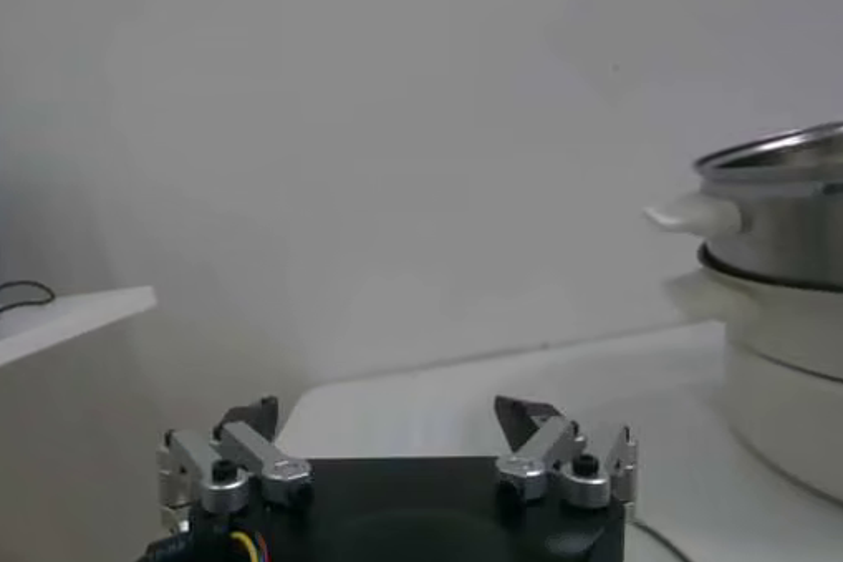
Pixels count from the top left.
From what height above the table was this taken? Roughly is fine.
0.27m
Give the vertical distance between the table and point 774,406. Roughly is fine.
0.06m
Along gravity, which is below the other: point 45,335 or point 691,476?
point 691,476
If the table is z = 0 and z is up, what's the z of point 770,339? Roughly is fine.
0.11m
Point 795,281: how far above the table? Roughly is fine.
0.15m
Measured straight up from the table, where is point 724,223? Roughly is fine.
0.19m
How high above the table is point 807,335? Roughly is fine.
0.12m
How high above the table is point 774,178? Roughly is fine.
0.21m
